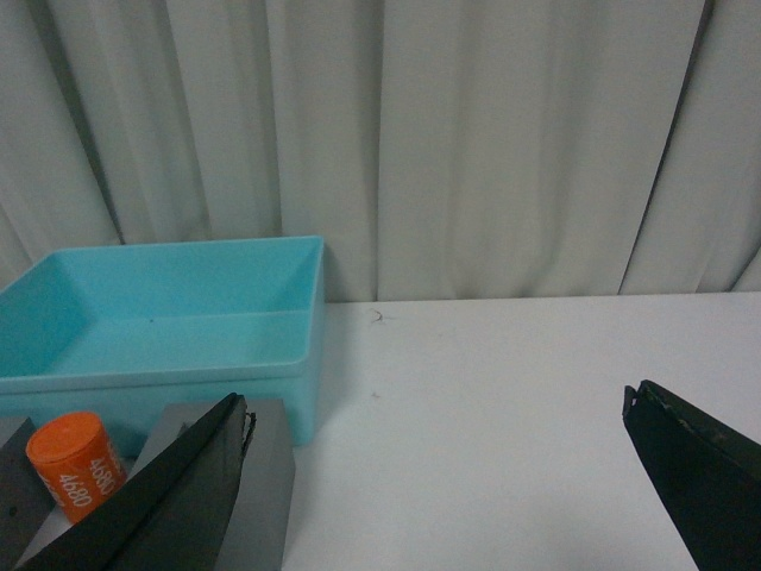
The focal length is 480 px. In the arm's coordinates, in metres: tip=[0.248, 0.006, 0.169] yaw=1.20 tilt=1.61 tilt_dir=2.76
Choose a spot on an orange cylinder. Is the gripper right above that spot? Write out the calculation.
Orange cylinder: at (74, 464)
Where the gripper would land: below the image
Error right in the image ~ -0.223 m
Error up in the image ~ 0.151 m
Image right, in the arm's axes = (cos(yaw), sin(yaw)) = (cos(1.20), sin(1.20)) = (0.362, 0.932)
Image up, in the arm's axes = (-sin(yaw), cos(yaw)) = (-0.932, 0.362)
Move = error right * image right + error up * image up = -0.223 * (0.362, 0.932) + 0.151 * (-0.932, 0.362) = (-0.221, -0.153) m
Target = tip + move = (0.248, 0.006) + (-0.221, -0.153) = (0.027, -0.147) m
Length of the move = sqrt((-0.221)**2 + (-0.153)**2) = 0.269 m
Lined up (within 0.02 m)? 0.269 >= 0.02, so no
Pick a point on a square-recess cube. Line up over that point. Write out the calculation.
Square-recess cube: at (268, 476)
Where the gripper would land: below the image
Error right in the image ~ -0.085 m
Error up in the image ~ 0.133 m
Image right, in the arm's axes = (cos(yaw), sin(yaw)) = (cos(1.20), sin(1.20)) = (0.362, 0.932)
Image up, in the arm's axes = (-sin(yaw), cos(yaw)) = (-0.932, 0.362)
Move = error right * image right + error up * image up = -0.085 * (0.362, 0.932) + 0.133 * (-0.932, 0.362) = (-0.155, -0.031) m
Target = tip + move = (0.248, 0.006) + (-0.155, -0.031) = (0.093, -0.025) m
Length of the move = sqrt((-0.155)**2 + (-0.031)**2) = 0.158 m
Lined up before moving (within 0.02 m)? 0.158 >= 0.02, so no
